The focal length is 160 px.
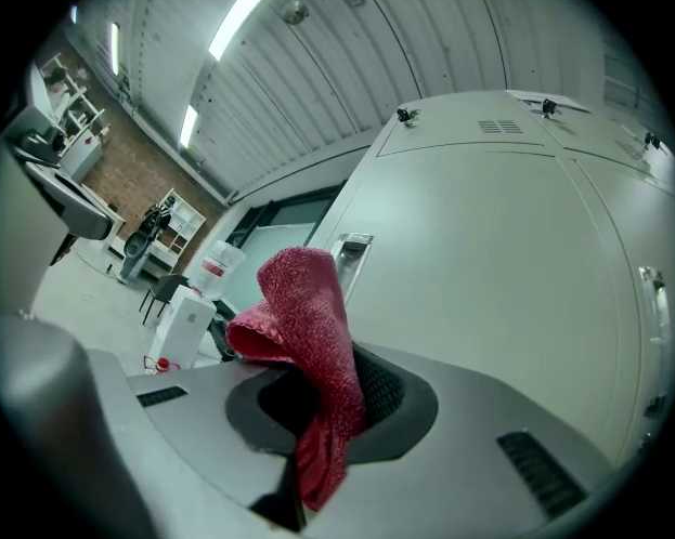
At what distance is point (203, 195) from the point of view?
3.225 metres

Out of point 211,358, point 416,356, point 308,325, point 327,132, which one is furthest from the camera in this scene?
point 327,132

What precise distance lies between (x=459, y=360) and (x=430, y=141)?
29.0cm

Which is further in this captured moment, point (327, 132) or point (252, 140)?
point (252, 140)

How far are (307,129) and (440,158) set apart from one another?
2102 millimetres

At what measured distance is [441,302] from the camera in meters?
0.095

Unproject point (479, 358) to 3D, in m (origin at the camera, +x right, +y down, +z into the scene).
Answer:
(0.079, 0.051, 0.068)

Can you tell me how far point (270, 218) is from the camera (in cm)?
274.0

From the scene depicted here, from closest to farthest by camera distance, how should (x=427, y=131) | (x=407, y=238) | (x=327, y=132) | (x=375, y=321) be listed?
(x=375, y=321) < (x=407, y=238) < (x=427, y=131) < (x=327, y=132)

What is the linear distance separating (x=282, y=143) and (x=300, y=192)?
2.451ft

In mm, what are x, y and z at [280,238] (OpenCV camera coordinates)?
(-721, -385, 1970)

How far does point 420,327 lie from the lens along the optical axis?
0.095 meters

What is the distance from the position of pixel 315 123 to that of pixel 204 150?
2940 millimetres

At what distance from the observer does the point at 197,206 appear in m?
3.180

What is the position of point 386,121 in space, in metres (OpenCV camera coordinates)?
(0.463, -1.397, 1.184)

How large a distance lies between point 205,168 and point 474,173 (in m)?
5.088

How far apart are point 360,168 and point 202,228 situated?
187.54 inches

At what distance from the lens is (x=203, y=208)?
3.308 meters

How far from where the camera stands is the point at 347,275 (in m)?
0.146

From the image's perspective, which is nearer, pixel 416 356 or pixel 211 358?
pixel 416 356

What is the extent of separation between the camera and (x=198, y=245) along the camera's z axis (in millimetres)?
3394

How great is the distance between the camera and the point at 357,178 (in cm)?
23.2

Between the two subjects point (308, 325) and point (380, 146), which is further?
point (380, 146)
